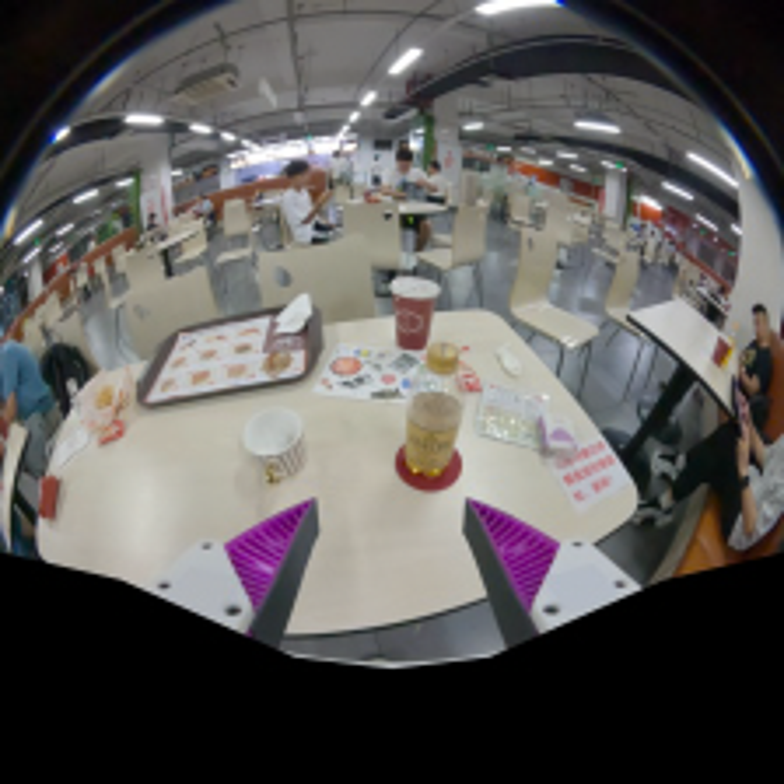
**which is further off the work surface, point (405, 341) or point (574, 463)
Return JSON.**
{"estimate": "point (405, 341)"}

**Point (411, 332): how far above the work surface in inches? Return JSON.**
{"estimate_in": 1.8}

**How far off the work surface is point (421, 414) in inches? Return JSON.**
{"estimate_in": 4.4}

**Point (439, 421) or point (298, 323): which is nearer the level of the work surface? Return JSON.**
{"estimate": "point (298, 323)"}

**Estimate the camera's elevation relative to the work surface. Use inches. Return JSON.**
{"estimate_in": 13.2}

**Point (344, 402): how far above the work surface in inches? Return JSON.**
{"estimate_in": 0.0}

